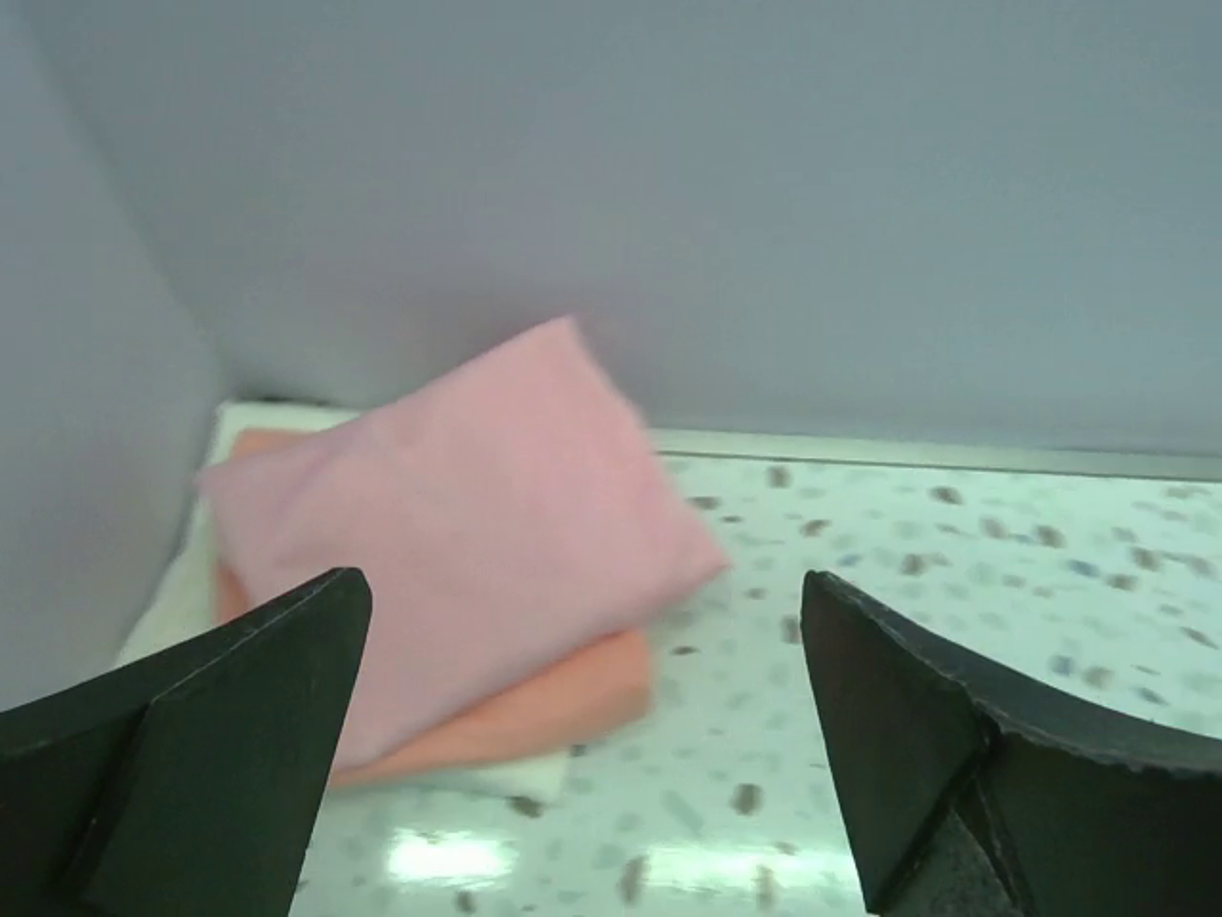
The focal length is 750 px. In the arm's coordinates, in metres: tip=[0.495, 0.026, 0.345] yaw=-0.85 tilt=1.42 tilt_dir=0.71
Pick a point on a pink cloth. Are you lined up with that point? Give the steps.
Pink cloth: at (510, 516)
Where the gripper would land if lowered straight down: (582, 820)
Offset right in the picture ≈ -0.047 m
Offset up in the picture ≈ 0.164 m
Picture right, in the arm's axes = (cos(yaw), sin(yaw)) = (cos(-0.85), sin(-0.85)) = (0.660, -0.751)
Picture up, in the arm's axes = (-sin(yaw), cos(yaw)) = (0.751, 0.660)
Move = offset right × picture right + offset up × picture up = -0.047 × (0.660, -0.751) + 0.164 × (0.751, 0.660) = (0.092, 0.144) m
New position = tip + move = (0.495, 0.026) + (0.092, 0.144) = (0.587, 0.170) m
Distance to move = √(0.092² + 0.144²) = 0.171 m
Lined up (within 0.02 m)? 0.171 ≥ 0.02, so no
